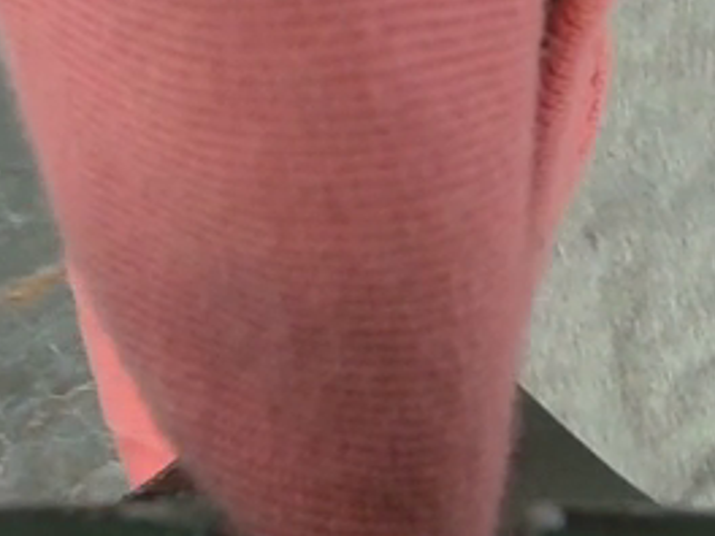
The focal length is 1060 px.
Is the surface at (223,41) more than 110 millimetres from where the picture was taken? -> No.
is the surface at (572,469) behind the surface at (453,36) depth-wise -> Yes.
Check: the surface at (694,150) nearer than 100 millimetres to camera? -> No.
